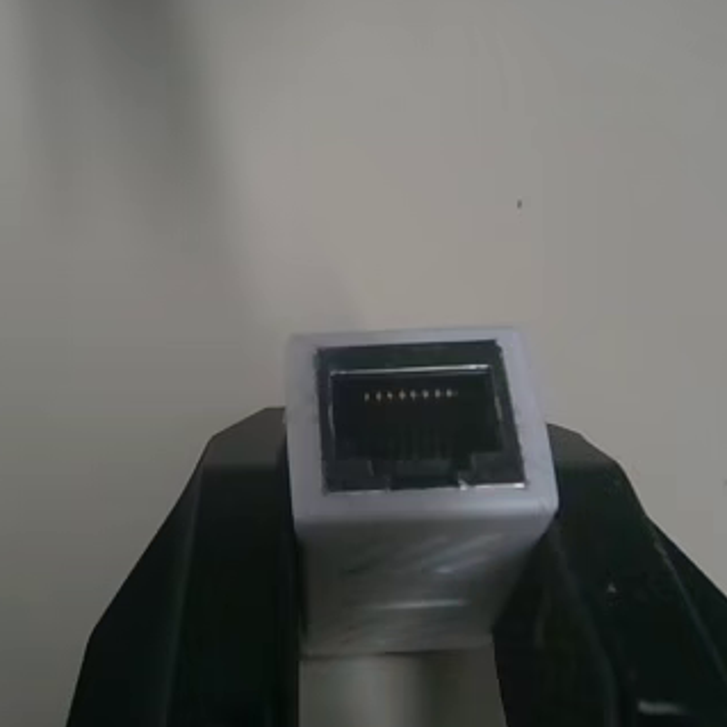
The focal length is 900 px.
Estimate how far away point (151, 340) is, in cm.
11.6
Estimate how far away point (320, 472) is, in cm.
7.1
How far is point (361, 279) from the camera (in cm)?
12.2
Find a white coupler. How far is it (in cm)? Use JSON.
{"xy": [415, 454], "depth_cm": 7.1}
